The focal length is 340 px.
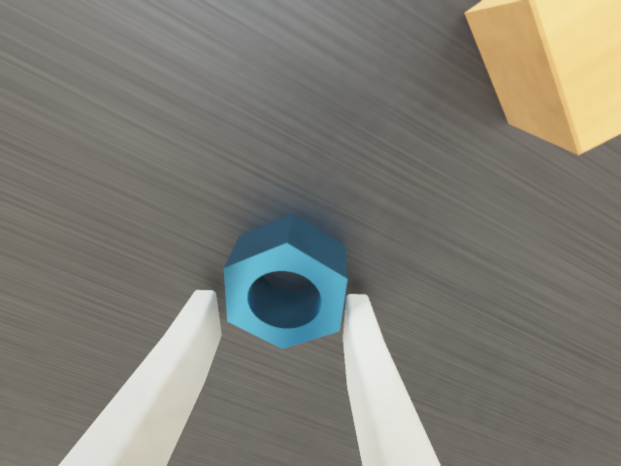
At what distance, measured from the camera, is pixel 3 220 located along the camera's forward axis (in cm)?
10.4

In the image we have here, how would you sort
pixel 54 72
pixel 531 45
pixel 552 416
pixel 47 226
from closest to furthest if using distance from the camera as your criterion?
1. pixel 531 45
2. pixel 54 72
3. pixel 47 226
4. pixel 552 416

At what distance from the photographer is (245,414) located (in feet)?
0.478

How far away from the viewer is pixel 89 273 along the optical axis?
112 mm

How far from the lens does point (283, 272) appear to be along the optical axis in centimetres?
10.8

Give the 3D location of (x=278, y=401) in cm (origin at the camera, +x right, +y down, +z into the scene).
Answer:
(-1.3, 7.0, 14.0)

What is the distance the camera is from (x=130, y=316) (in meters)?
0.121

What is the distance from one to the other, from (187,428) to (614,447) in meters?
0.186

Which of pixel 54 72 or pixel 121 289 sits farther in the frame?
pixel 121 289

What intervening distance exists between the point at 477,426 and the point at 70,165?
176mm

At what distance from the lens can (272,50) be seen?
0.254ft

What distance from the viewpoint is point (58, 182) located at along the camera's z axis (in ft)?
0.316

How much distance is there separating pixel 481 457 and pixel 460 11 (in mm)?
176

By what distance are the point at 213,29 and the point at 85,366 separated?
0.441 feet

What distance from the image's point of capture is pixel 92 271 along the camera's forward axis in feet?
0.366

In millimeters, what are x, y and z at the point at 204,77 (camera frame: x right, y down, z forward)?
(-25, -37, 81)

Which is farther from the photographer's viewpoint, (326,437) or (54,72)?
(326,437)
